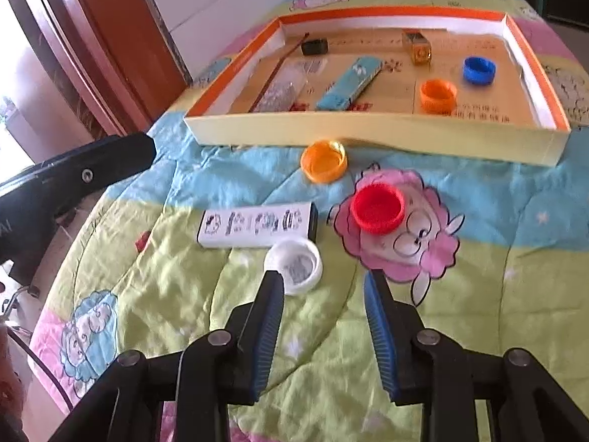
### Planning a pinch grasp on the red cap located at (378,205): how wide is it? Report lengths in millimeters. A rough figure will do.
About 31 millimetres

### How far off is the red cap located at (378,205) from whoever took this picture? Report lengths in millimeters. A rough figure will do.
About 179 millimetres

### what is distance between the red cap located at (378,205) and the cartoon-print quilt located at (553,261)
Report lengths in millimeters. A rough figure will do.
About 111 millimetres

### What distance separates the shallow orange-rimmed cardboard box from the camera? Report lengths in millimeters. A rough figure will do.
About 189 millimetres

